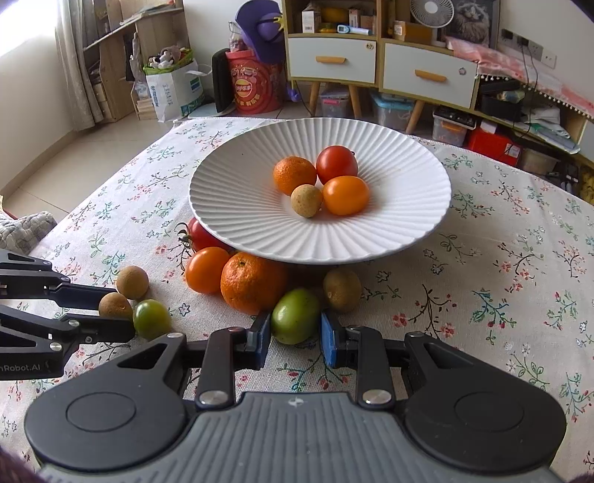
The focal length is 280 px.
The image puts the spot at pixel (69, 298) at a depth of 14.5 centimeters.
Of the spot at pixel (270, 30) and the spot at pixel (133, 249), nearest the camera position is the spot at pixel (133, 249).
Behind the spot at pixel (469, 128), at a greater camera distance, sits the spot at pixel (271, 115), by 35.4 centimeters.
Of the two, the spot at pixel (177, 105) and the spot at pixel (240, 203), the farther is the spot at pixel (177, 105).
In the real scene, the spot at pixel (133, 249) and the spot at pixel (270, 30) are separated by 117.3 centimeters, point to point.
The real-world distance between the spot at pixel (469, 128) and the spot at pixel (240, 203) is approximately 106.1 centimeters.
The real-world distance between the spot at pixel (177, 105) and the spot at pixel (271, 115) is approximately 57.9 centimeters.
